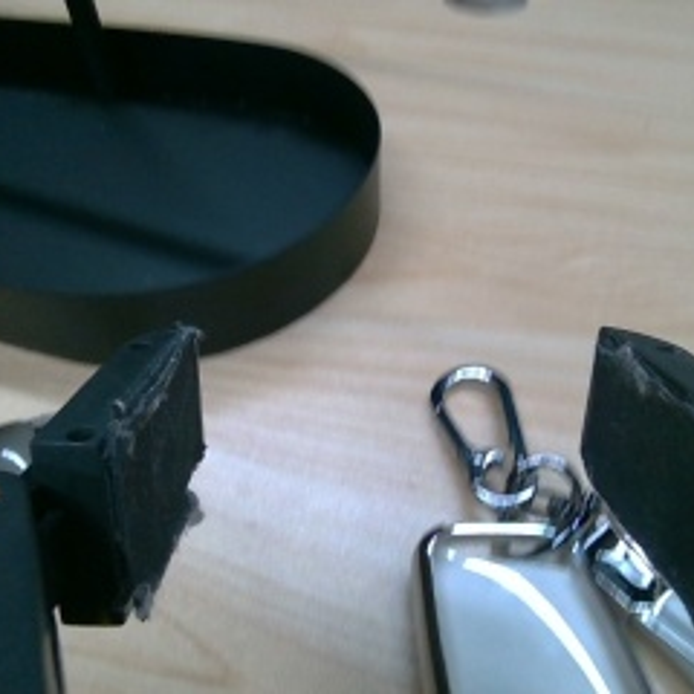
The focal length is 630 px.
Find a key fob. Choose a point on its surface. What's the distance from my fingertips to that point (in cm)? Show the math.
Where the fingertips would meet: pixel (392, 383), depth ≈ 11.2 cm
Key fob: pixel (521, 628), depth ≈ 11.7 cm
Ahead = object depth - fingertip depth = 11.7 - 11.2 = 0.5 cm
Right of the fingertips ≈ 2.5 cm
Down from the fingertips ≈ 4.6 cm
Distance = √(ahead² + right² + down²) = √(0.5² + 2.5² + 4.6²) = 5.3 cm
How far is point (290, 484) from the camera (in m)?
0.157
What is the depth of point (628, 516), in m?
0.084
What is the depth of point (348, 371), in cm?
18.1
